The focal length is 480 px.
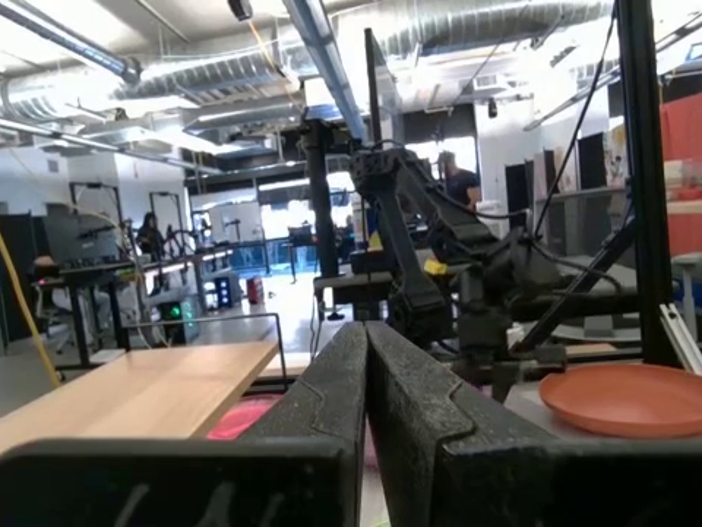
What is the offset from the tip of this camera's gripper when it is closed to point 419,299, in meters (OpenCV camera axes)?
(0.102, 0.036, 0.643)

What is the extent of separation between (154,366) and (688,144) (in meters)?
3.548

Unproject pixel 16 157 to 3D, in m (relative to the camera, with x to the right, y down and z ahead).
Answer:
(-3.609, -1.147, 4.867)

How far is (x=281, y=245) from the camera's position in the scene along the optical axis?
487.9 cm

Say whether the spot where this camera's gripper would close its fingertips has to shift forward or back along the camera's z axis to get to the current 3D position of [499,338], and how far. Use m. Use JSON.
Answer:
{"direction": "forward", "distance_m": 0.454}

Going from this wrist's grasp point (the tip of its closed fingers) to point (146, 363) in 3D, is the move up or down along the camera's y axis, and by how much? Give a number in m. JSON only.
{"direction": "down", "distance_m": 0.093}

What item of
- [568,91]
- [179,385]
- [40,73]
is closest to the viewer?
[179,385]

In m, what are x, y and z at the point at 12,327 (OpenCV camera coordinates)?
(-3.522, 0.660, 4.670)

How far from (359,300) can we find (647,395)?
0.657m

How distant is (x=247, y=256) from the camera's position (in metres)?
4.846

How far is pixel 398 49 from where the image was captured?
3.944 metres

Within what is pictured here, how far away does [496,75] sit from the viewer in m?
5.062

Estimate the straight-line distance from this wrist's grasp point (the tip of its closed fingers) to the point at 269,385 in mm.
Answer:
738

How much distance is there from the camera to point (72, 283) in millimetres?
3381

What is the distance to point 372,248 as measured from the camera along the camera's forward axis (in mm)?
1230

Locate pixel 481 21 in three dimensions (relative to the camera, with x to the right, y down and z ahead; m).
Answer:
(1.016, -1.895, 3.770)

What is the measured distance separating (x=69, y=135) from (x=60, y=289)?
2.032 metres

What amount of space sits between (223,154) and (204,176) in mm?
356

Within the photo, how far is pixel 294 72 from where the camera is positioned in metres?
4.249

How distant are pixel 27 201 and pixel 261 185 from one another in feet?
8.540

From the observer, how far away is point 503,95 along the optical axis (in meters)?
5.085

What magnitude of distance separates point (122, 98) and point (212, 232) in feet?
4.951

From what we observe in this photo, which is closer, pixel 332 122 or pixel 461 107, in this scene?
pixel 332 122

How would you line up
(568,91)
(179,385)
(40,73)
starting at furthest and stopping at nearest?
(568,91) > (40,73) > (179,385)

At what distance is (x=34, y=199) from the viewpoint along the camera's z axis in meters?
5.003

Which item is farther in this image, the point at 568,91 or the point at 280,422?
the point at 568,91

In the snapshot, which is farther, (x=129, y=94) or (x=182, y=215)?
(x=182, y=215)
